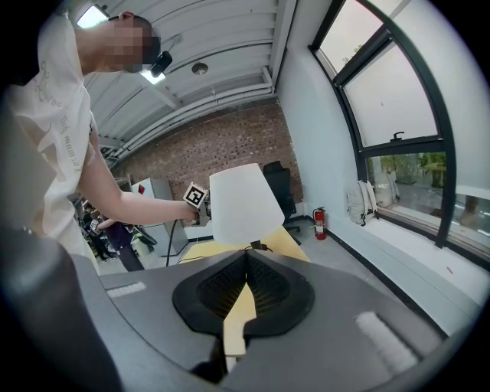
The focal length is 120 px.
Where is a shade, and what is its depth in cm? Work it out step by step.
Position in the image: (246, 210)
Endpoints: (230, 169), (253, 240)
Size in pixels = sqrt((253 - 230)**2 + (240 - 169)**2) = 75 px
Actual size ~ 17.0 cm
Distance = focal length * actual size / size in pixels = 120 * 17.0 / 75 = 27.2 cm
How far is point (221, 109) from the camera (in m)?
1.971
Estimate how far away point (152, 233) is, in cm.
174.6
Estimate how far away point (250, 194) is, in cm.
25.9
